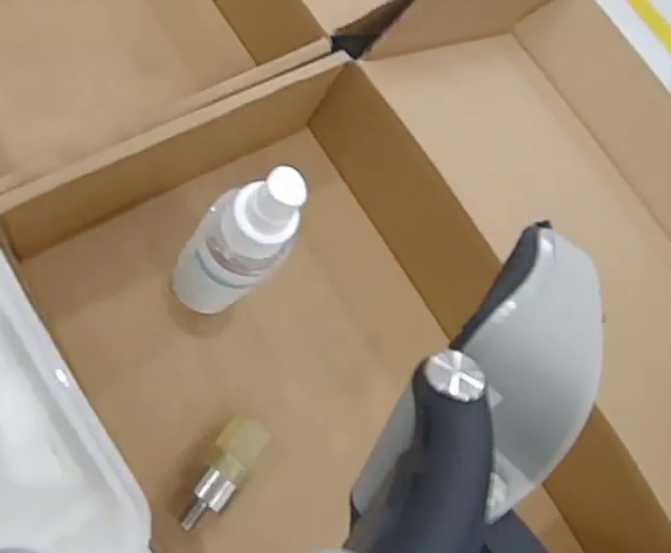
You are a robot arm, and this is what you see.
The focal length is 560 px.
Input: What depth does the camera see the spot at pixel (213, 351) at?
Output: 30.5 cm
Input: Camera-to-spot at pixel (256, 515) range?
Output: 29.3 cm
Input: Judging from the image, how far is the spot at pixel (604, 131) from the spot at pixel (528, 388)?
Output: 41.1 cm
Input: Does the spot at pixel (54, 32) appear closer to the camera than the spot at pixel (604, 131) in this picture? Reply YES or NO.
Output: YES
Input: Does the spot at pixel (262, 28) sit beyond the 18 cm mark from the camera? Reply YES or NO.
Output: YES
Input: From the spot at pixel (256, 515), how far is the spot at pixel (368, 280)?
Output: 14.7 cm
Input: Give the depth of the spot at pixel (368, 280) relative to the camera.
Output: 35.4 cm
